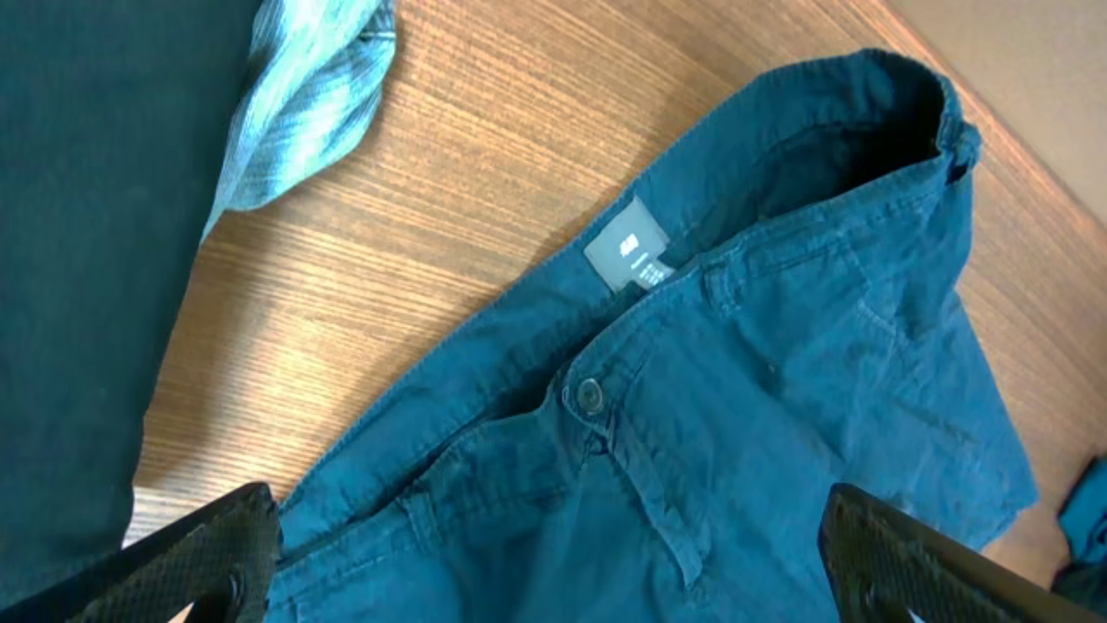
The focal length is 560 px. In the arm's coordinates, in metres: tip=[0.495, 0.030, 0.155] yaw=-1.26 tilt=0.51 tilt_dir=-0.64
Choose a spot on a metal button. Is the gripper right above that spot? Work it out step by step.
Metal button: pixel (590, 391)
Going straight down, the gripper lands at: (395, 329)
Error right in the picture ≈ 0.073 m
Error up in the picture ≈ -0.024 m
Picture right, in the arm's axes = (cos(yaw), sin(yaw)) = (cos(-1.26), sin(-1.26)) = (0.306, -0.952)
Picture up, in the arm's axes = (-sin(yaw), cos(yaw)) = (0.952, 0.306)
Move = error right × picture right + error up × picture up = 0.073 × (0.306, -0.952) + (-0.024) × (0.952, 0.306) = (-0.001, -0.077) m
Goal = tip + move = (0.495, 0.030) + (-0.001, -0.077) = (0.494, -0.047) m
Length of the move = √((-0.001)² + (-0.077)²) = 0.077 m
Lined up (within 0.02 m)? 0.077 ≥ 0.02, so no
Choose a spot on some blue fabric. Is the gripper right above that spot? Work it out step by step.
Blue fabric: pixel (324, 40)
Going straight down, the gripper lands at: (395, 329)
Error right in the picture ≈ -0.025 m
Error up in the picture ≈ 0.104 m
Picture right, in the arm's axes = (cos(yaw), sin(yaw)) = (cos(-1.26), sin(-1.26)) = (0.306, -0.952)
Picture up, in the arm's axes = (-sin(yaw), cos(yaw)) = (0.952, 0.306)
Move = error right × picture right + error up × picture up = -0.025 × (0.306, -0.952) + 0.104 × (0.952, 0.306) = (0.091, 0.056) m
Goal = tip + move = (0.495, 0.030) + (0.091, 0.056) = (0.586, 0.086) m
Length of the move = √(0.091² + 0.056²) = 0.107 m
Lined up (within 0.02 m)? 0.107 ≥ 0.02, so no
